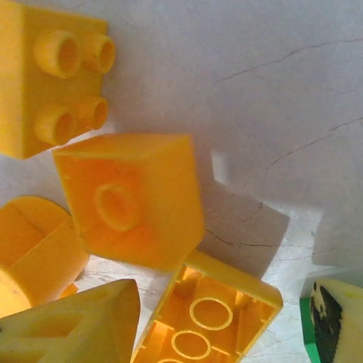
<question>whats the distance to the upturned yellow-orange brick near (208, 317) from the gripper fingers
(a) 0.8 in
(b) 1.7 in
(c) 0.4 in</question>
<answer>c</answer>
